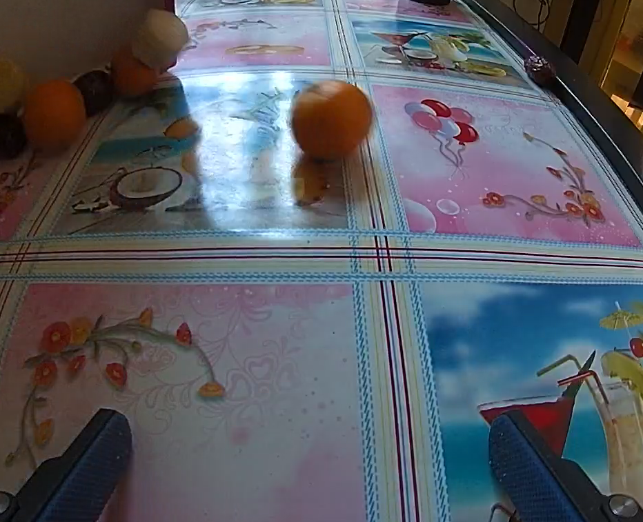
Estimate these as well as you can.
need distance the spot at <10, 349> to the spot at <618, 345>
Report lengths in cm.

21.9

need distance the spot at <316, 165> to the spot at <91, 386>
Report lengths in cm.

12.6

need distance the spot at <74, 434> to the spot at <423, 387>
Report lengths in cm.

10.4

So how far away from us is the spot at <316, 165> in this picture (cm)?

18.2

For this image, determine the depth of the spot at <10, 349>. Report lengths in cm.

11.7

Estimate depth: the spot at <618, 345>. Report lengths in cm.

12.7

